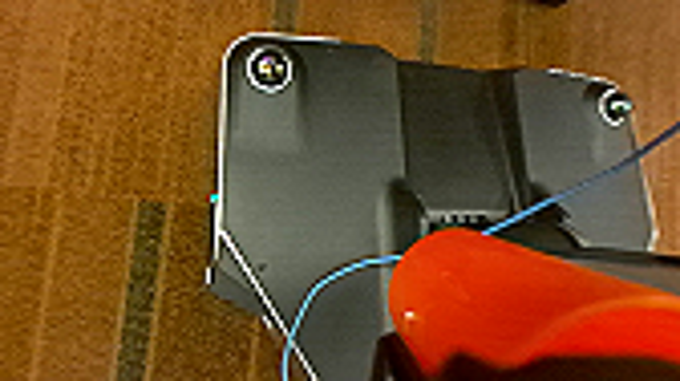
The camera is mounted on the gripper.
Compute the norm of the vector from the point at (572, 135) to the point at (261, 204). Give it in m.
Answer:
0.466 m
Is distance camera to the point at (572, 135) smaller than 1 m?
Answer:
yes
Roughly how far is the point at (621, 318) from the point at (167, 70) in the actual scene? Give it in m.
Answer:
0.742 m
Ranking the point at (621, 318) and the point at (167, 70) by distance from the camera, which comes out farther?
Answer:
the point at (167, 70)
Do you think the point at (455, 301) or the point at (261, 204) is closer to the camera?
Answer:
the point at (455, 301)
